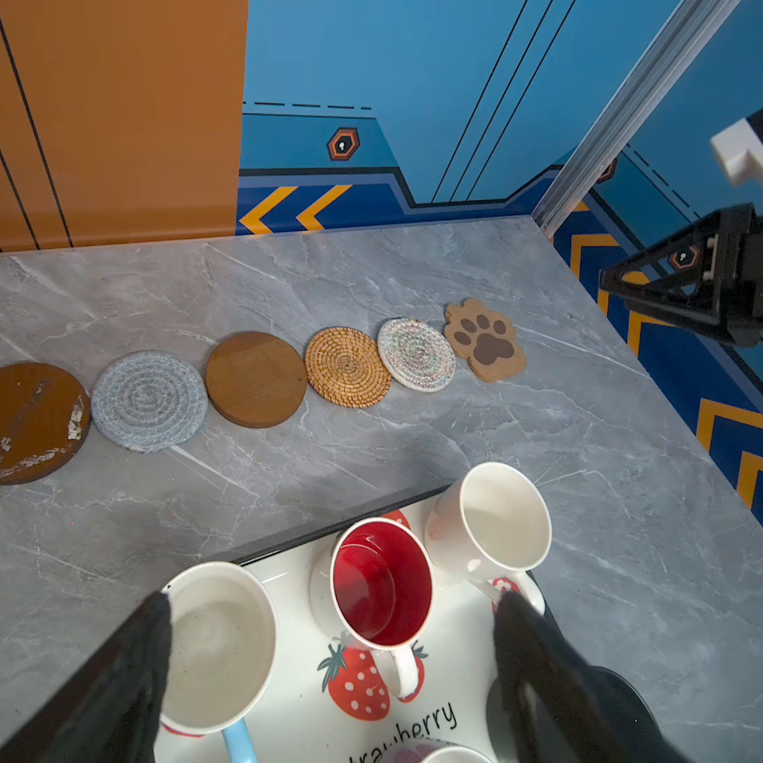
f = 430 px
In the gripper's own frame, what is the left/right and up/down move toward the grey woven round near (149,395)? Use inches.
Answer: To center the grey woven round near (149,395) on the tool axis, the gripper moves 7.2 in left and 4.9 in down.
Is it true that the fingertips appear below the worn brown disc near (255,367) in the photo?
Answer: Yep.
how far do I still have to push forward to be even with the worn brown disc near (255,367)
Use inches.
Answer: 14.3 in in the pointing direction.
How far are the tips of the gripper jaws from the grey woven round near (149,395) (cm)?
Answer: About 38.5 cm from the grey woven round near (149,395).
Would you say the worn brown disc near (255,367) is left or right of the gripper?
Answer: I'm going with left.
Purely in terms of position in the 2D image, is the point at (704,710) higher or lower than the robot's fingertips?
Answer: The point at (704,710) is lower in the 2D image.
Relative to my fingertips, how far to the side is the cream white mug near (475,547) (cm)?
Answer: 11.1 cm right, roughly.
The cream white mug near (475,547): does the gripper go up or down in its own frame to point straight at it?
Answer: For pointing at the cream white mug near (475,547), the required vertical shift in the tool frame is down.
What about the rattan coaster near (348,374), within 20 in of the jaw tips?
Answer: yep
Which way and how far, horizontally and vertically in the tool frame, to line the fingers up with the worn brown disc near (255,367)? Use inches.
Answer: To center the worn brown disc near (255,367) on the tool axis, the gripper moves 3.3 in left and 4.6 in down.
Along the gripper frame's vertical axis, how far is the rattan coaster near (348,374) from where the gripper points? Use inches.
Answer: For the arm to point straight at the rattan coaster near (348,374), its up/down shift in the gripper's own frame is 5.5 in down.
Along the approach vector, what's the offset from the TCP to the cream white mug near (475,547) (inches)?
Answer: About 7.0 in, forward only.
